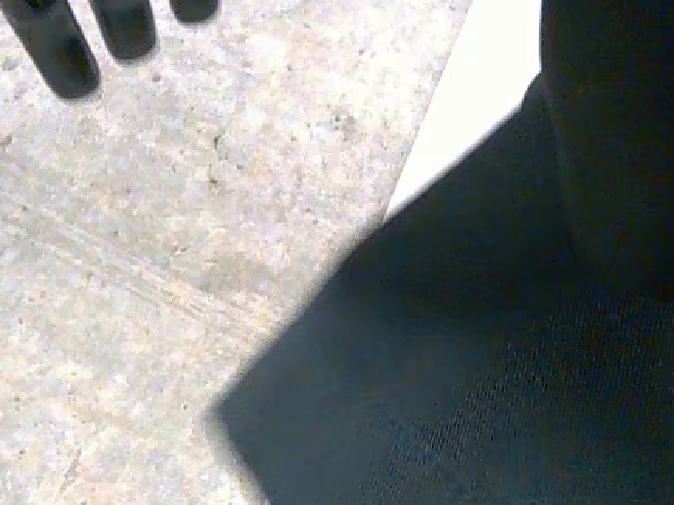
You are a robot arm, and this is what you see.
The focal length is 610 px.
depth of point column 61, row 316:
46.5 centimeters
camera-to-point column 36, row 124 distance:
49.0 centimeters
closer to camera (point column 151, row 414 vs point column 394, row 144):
Point column 151, row 414
